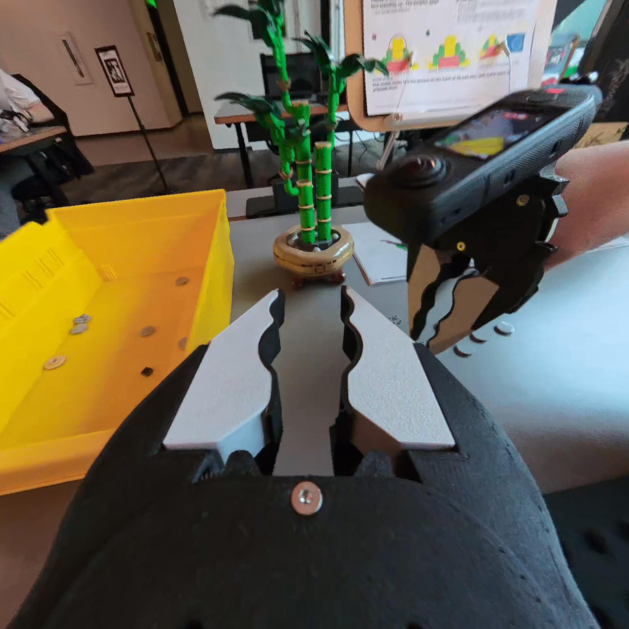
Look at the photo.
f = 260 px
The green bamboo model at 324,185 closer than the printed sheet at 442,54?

Yep

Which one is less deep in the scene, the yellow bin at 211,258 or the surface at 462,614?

The surface at 462,614

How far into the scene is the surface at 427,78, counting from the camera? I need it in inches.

~17.1in

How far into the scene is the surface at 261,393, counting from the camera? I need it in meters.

~0.076m

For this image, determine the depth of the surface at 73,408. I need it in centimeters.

~23.5cm

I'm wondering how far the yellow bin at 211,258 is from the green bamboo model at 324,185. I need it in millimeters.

~148mm

